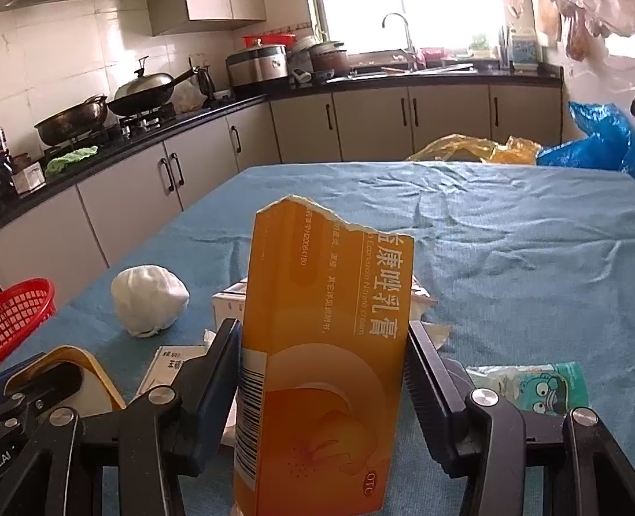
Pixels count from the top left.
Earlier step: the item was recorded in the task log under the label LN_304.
### Which is further into the scene, the orange carton seen at [321, 368] or the green packet seen at [538, 385]? Answer in a sentence.
The green packet lies farther out.

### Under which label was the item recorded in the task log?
The item was recorded under the label LN_304.

### For this image, determine the depth of pixel [184, 168]. Answer in a sentence.
The depth is 1256 mm.

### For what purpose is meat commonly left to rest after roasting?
Meat is rested so that it retains more of its juices when it is carved.

### Tell me how far into the scene pixel [258, 370] sits, measured from the camera. Answer in a sentence.
It's 95 mm away.

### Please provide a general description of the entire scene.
The photograph shows a kitchen in which a large surface covered with blue cloth occupies the foreground, with a gripper and several small items upon it. Behind it, light-coloured cabinets with a dark countertop run along the walls, with pans on a stove at the left and a sink beneath a bright window.

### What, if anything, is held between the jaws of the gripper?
The gripper is holding an orange carton with white Chinese lettering and a torn top edge.

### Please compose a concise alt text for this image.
A robotic gripper works above a blue cloth in a domestic kitchen with pans and a sink in the background.

